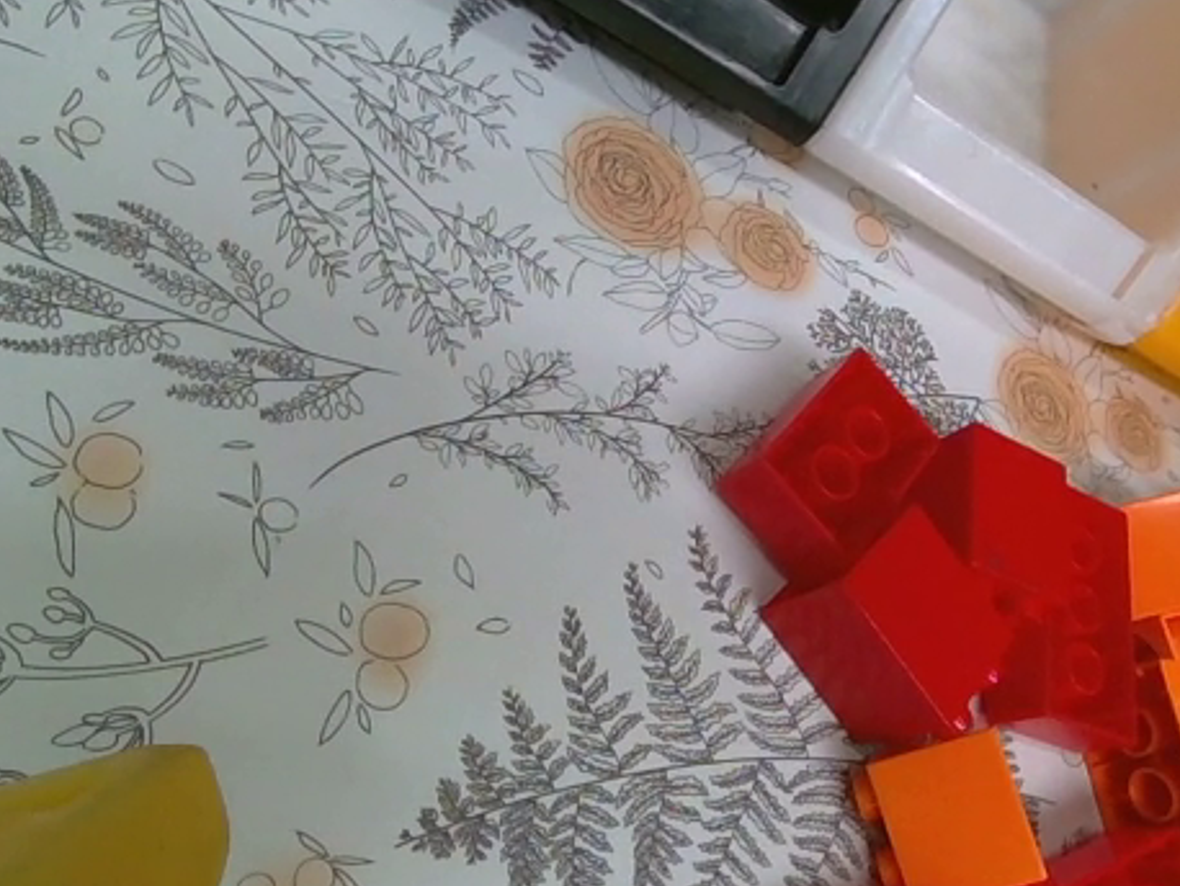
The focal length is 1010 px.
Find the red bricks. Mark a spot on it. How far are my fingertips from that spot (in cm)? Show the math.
Where the fingertips would meet: pixel (718, 783), depth ≈ 9.4 cm
Red bricks: pixel (897, 544), depth ≈ 21.8 cm
Forward = object depth − fingertip depth = 21.8 − 9.4 = 12.4 cm
Right of the fingertips ≈ 4.1 cm
Down from the fingertips ≈ -0.6 cm
Distance = √(forward² + right² + down²) = √(12.4² + 4.1² + (-0.6)²) = 13.1 cm
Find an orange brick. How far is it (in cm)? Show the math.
Position in the image: (949, 815)
Opposite edges: (889, 842), (1022, 801)
Apparent size = √((1022 − 889)² + (842 − 801)²) = 139 px
Actual size ≈ 2.9 cm
Distance = focal length × actual size ÷ apparent size = 1010 × 2.9 ÷ 139 = 21.1 cm
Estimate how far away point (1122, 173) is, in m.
0.33
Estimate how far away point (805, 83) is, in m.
0.25
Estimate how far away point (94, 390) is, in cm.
17.7
